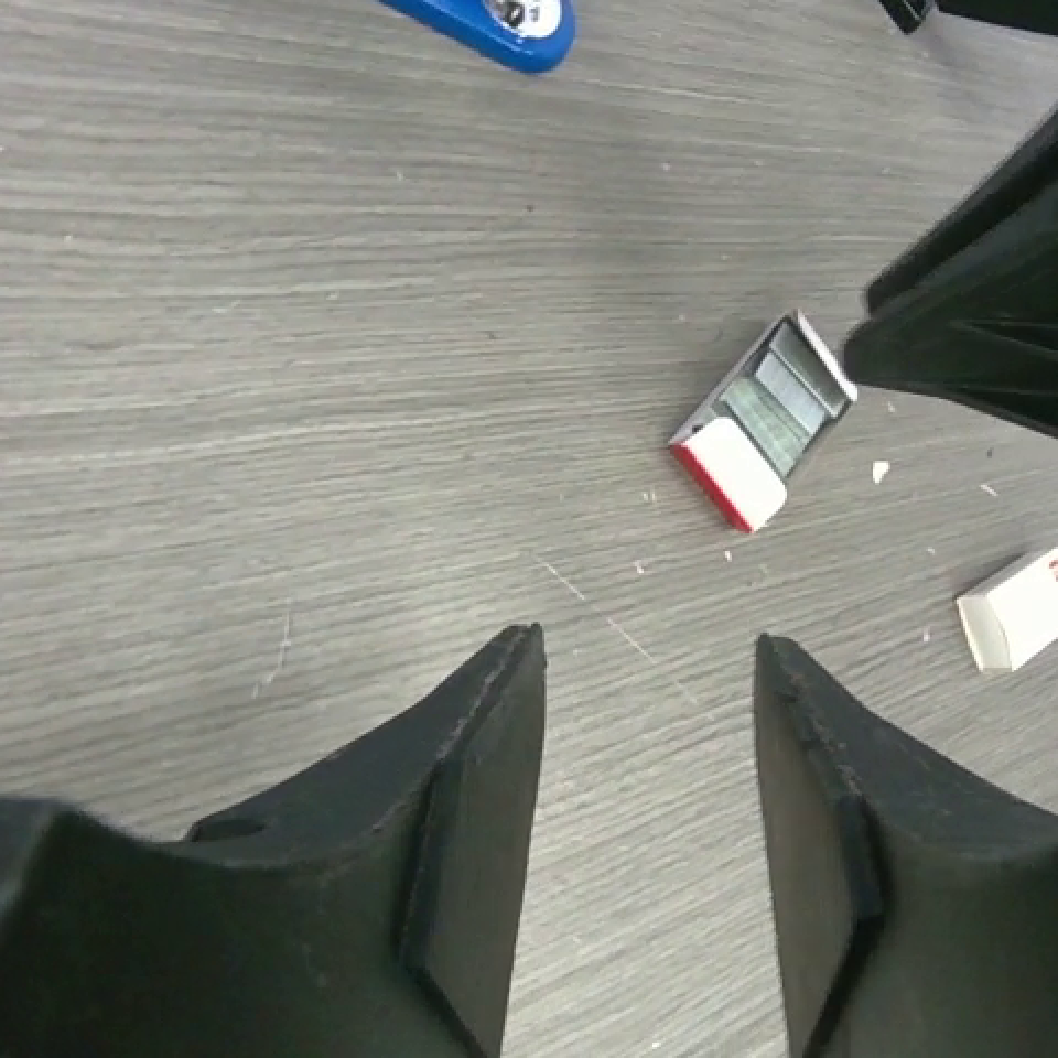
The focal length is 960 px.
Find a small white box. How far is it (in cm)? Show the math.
Location: (1021, 607)
Opposite edges: (999, 574), (1044, 648)
Size in the image = √((1044 - 999)² + (648 - 574)²) = 87 px
Actual size ≈ 3.4 cm
Distance from the camera = focal length × actual size / size in the image = 960 × 3.4 / 87 = 37.5 cm
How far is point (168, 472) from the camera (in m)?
0.211
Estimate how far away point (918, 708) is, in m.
0.340
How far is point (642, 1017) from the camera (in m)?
0.255
